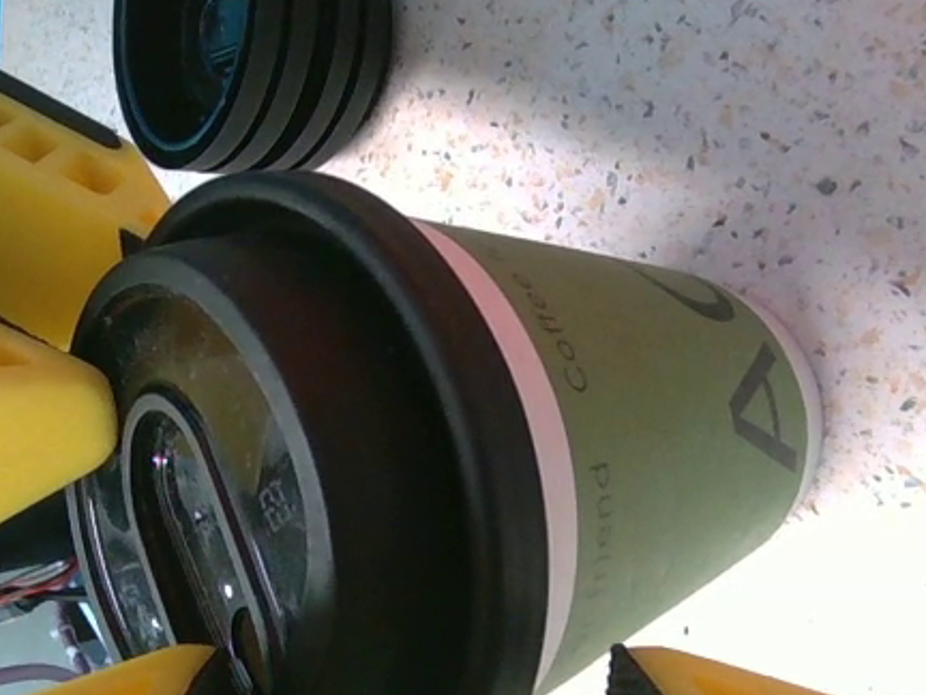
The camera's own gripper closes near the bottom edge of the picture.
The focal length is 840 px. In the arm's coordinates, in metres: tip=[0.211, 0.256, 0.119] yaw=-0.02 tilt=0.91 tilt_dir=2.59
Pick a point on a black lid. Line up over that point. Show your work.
Black lid: pixel (341, 496)
Where the gripper would land: (420, 687)
Error right in the image ≈ 0.003 m
Error up in the image ≈ 0.023 m
Image right, in the arm's axes = (cos(yaw), sin(yaw)) = (cos(-0.02), sin(-0.02)) = (1.000, -0.020)
Image up, in the arm's axes = (-sin(yaw), cos(yaw)) = (0.020, 1.000)
Move = error right · image right + error up · image up = 0.003 · (1.000, -0.020) + 0.023 · (0.020, 1.000) = (0.003, 0.023) m
Target = tip + move = (0.211, 0.256) + (0.003, 0.023) = (0.214, 0.279) m
Distance to move = √(0.003² + 0.023²) = 0.023 m
Lined up to begin with (within 0.02 m)? 0.023 ≥ 0.02, so no
